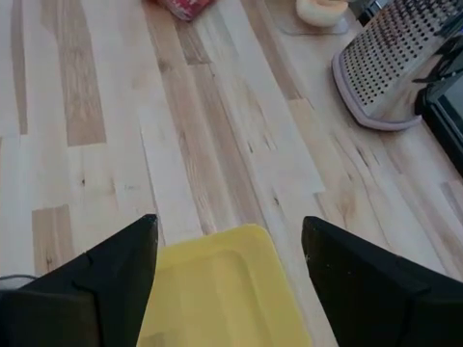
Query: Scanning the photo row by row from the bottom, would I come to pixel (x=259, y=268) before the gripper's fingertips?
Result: Yes
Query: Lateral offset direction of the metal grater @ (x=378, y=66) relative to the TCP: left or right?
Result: Right
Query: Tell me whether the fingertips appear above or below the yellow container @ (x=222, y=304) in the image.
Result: Above
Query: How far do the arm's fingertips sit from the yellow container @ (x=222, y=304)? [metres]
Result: Around 0.247 metres
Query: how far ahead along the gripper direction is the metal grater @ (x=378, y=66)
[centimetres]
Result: Around 35.0 centimetres
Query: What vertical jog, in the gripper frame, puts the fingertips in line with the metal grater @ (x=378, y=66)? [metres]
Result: Up by 0.047 metres
